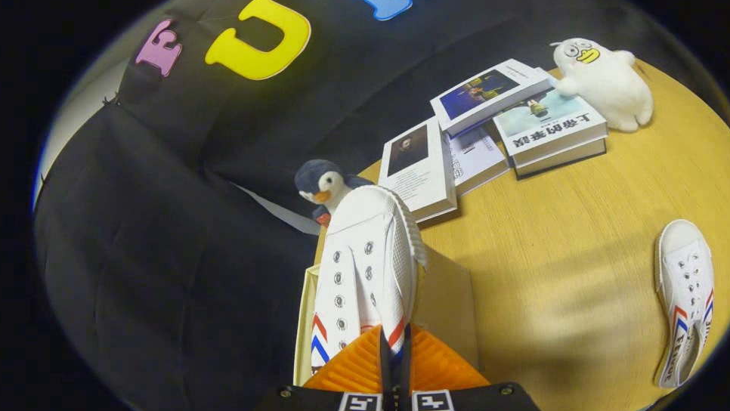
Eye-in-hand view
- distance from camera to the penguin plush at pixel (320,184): 50.9 centimeters
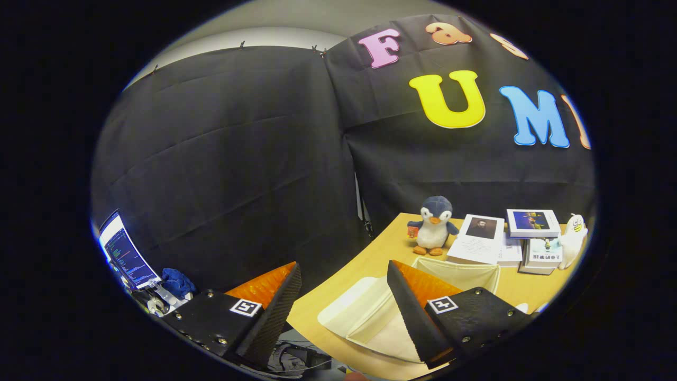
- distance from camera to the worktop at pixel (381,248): 66.5 centimeters
